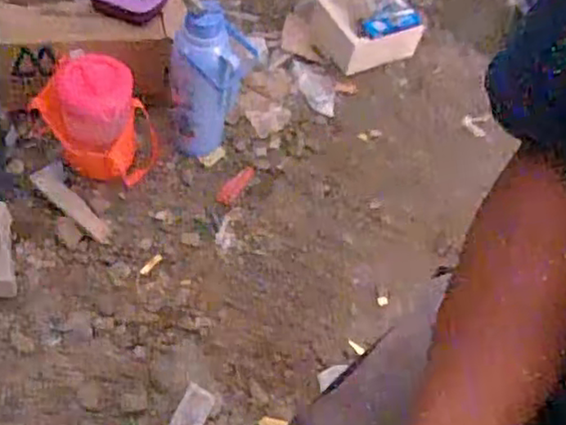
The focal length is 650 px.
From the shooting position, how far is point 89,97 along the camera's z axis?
1.262 meters

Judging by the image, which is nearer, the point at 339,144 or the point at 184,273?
the point at 184,273

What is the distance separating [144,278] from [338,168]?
1.604 feet

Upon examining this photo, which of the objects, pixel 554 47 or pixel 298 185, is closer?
pixel 554 47

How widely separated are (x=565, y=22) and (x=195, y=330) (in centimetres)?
98.6

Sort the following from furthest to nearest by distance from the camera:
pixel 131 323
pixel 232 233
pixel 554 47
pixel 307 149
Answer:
pixel 307 149 > pixel 232 233 > pixel 131 323 > pixel 554 47

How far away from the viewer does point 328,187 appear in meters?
1.423

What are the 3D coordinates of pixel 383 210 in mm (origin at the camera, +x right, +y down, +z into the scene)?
(198, -3, 1400)

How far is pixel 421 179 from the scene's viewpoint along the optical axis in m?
1.450

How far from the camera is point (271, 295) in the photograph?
128.7 centimetres

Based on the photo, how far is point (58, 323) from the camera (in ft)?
3.855

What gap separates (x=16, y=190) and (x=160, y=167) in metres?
0.307

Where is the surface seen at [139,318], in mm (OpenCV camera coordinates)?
(-275, 204, 1216)

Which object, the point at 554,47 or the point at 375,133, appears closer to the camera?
the point at 554,47

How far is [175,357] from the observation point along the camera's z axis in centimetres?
119.1

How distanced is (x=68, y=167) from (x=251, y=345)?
0.536 meters

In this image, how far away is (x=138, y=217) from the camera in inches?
52.05

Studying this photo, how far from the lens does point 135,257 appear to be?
128.3 cm

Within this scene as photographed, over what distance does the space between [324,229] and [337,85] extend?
0.382m

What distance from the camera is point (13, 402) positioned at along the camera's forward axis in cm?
108.4

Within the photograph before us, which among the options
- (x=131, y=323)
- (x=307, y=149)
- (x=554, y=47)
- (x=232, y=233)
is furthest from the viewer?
(x=307, y=149)

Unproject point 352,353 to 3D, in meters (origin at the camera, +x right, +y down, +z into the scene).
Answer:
(0.125, 0.266, 1.262)

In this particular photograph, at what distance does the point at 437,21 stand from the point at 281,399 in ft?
3.289
